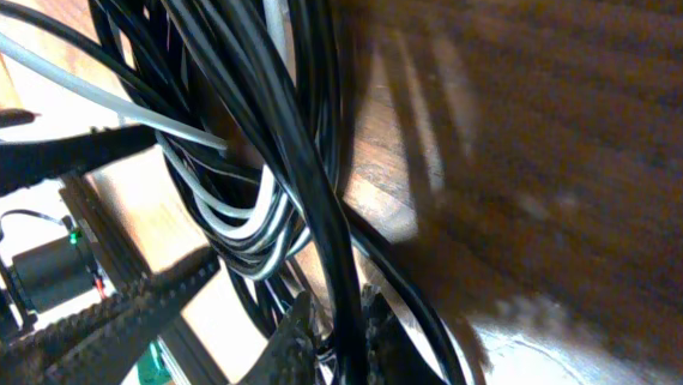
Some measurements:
Question: How far is point column 454, row 322 from where the picture was taken? Roughly is fine. Tell me briefly.
Answer: Roughly 8 cm from the viewpoint.

Question: How far is point column 497, row 376 from where the picture was taken? Roughly is fine. Tell me briefly.
Answer: Roughly 8 cm from the viewpoint.

Question: How far is point column 158, row 377 from where the picture was taken? Roughly is fine. Tell me briefly.
Answer: Roughly 33 cm from the viewpoint.

Question: How far is point column 454, row 276 from where the picture was taken? Roughly is fine. Tell me briefly.
Answer: Roughly 8 cm from the viewpoint.

Question: How far is point column 454, row 329 from where the picture was taken? Roughly is fine. Tell me briefly.
Answer: Roughly 8 cm from the viewpoint.

Question: How far is point column 396, row 86 from where the picture was taken? Roughly is fine. Tell me briefly.
Answer: Roughly 7 cm from the viewpoint.

Question: need distance point column 158, row 377 to point column 435, row 164
Roughly is fine. Answer in a sentence.
Answer: My estimate is 35 cm.

Question: Tell me how far into the scene point column 435, row 164 sits, measured from the camera. Roughly is fine. Answer in a sentence.
Answer: It's about 7 cm away.

